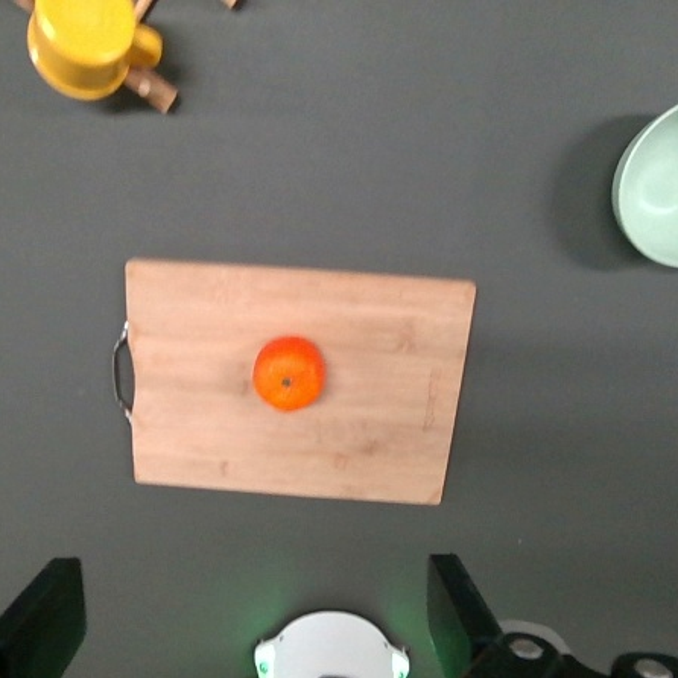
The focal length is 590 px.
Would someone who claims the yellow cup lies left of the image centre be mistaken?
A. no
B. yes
A
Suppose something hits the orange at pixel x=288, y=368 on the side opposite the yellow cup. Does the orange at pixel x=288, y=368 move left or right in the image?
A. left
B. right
A
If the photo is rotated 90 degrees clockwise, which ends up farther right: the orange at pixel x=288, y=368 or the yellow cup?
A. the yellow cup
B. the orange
A
